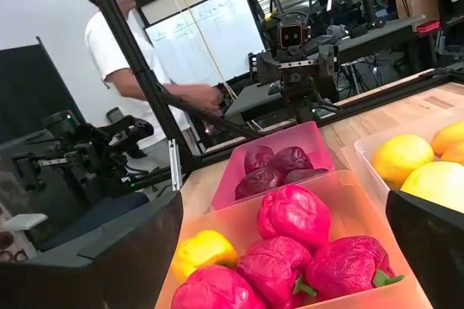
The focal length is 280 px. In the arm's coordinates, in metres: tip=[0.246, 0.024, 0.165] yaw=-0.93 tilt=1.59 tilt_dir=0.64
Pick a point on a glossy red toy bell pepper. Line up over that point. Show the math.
Glossy red toy bell pepper: pixel (274, 260)
Spot straight below the gripper: below the image
Gap right in the image ≈ -0.045 m
Gap up in the image ≈ 0.120 m
Image right, in the arm's axes = (cos(yaw), sin(yaw)) = (cos(-0.93), sin(-0.93)) = (0.598, -0.802)
Image up, in the arm's axes = (-sin(yaw), cos(yaw)) = (0.802, 0.598)
Move = gap right · image right + gap up · image up = -0.045 · (0.598, -0.802) + 0.120 · (0.802, 0.598) = (0.069, 0.108) m
Target = tip + move = (0.246, 0.024) + (0.069, 0.108) = (0.315, 0.132) m
Length of the move = √(0.069² + 0.108²) = 0.128 m
Lined up before moving (within 0.02 m)? 0.128 ≥ 0.02, so no
